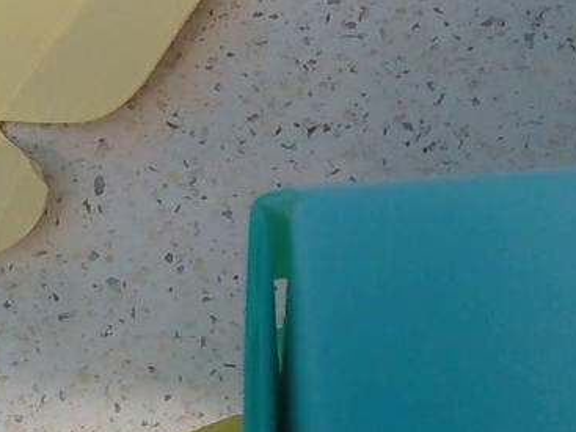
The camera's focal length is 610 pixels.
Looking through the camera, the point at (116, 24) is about 176 mm away.
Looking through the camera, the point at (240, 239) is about 165 mm away.
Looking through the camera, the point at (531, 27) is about 166 mm away.
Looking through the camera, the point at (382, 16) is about 171 mm away.
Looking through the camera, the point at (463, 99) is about 165 mm away.
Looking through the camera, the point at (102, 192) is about 172 mm away.
